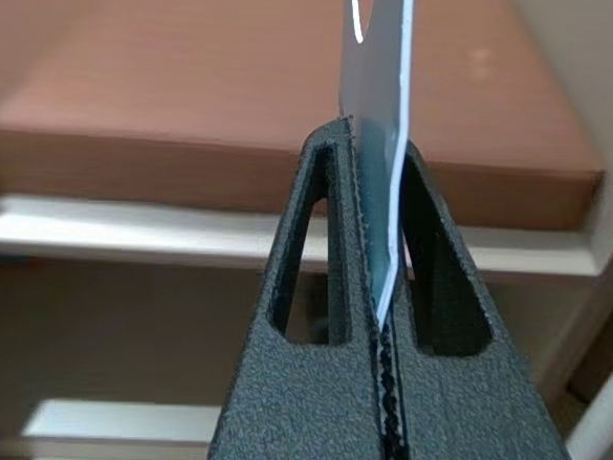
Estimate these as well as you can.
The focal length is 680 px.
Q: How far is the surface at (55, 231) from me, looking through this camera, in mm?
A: ~640 mm
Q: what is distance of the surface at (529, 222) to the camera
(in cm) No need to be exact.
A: ~71 cm
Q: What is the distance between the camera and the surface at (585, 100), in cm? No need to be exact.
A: ~73 cm
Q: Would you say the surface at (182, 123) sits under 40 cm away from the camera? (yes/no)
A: No
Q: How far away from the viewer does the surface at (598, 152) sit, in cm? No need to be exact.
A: ~69 cm
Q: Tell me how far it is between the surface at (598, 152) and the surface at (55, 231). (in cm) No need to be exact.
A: ~54 cm
